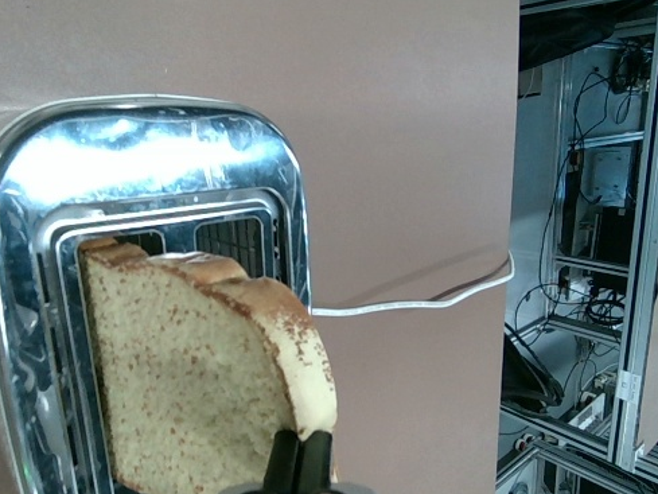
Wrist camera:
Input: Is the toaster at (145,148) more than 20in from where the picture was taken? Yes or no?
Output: no
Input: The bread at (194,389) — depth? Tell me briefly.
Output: Relative to the camera, the bread at (194,389) sits at a depth of 18.0cm.
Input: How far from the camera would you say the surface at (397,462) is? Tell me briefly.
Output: In this image, the depth of the surface at (397,462) is roughly 65.5cm.
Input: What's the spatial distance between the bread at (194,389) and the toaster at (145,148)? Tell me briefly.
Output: From the bread at (194,389) to the toaster at (145,148) it is 10.2cm.
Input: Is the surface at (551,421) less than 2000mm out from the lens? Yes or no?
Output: yes
